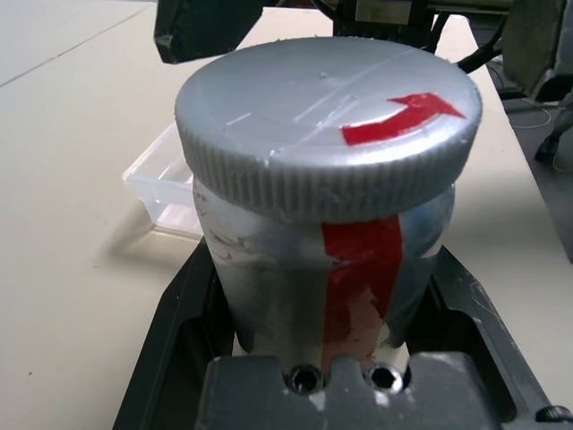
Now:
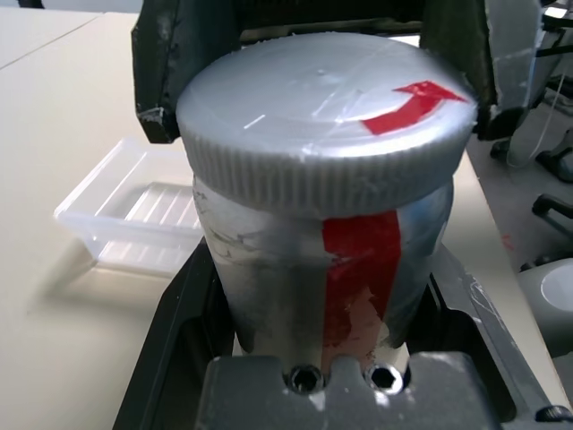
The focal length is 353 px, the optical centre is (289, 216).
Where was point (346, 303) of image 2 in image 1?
on the gripper
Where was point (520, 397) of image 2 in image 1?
on the gripper
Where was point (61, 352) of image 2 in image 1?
[123, 303]
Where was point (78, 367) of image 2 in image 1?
[139, 317]
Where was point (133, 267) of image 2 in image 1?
[189, 232]
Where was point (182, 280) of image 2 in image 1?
on the gripper
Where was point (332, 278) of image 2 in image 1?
on the gripper
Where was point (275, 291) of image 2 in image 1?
on the gripper
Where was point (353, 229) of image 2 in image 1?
on the gripper
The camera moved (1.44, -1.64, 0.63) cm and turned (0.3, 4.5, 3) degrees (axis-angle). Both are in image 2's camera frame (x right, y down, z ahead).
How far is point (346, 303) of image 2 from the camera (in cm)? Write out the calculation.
In image 1: it moves with the camera, so can't triangulate
Depth by eye ≈ 6.9 cm
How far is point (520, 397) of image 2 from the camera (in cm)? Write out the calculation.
In image 1: it moves with the camera, so can't triangulate
Depth by eye ≈ 6.1 cm
